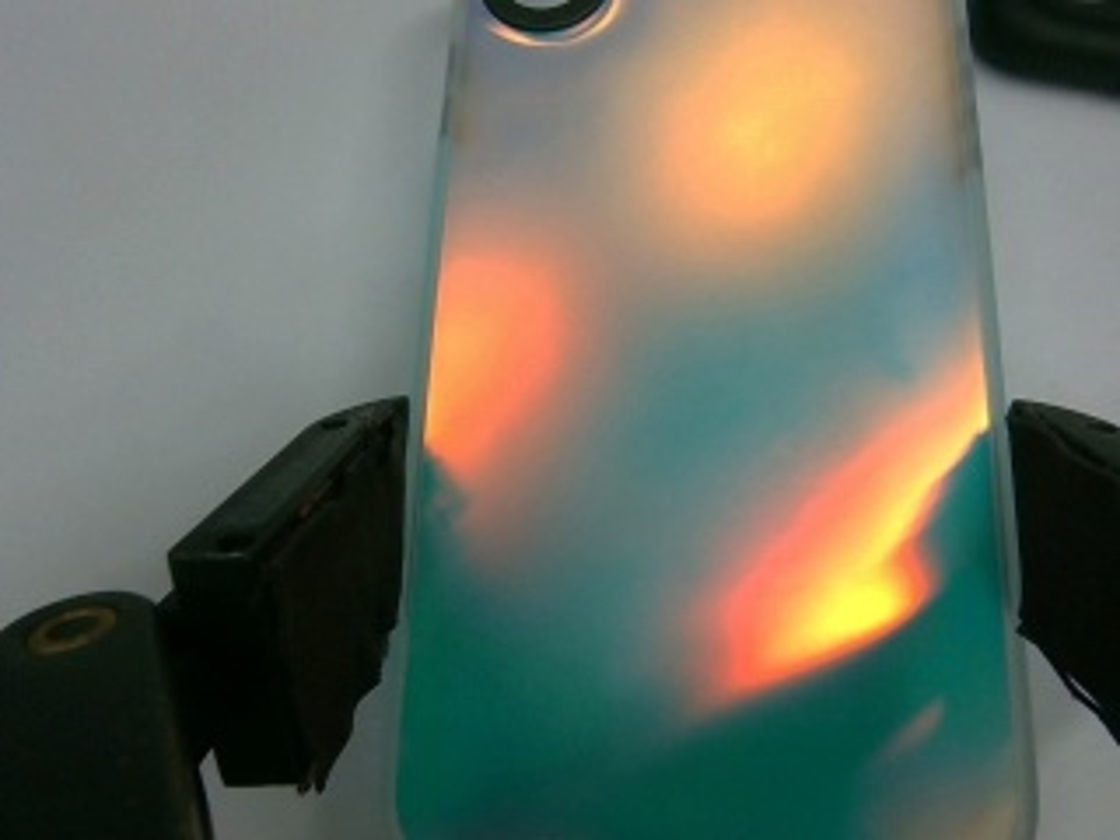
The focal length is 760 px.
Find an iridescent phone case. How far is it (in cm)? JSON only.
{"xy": [712, 642], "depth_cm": 7.9}
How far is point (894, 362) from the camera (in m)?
0.086
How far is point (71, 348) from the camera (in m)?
0.118
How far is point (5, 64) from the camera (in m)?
0.134
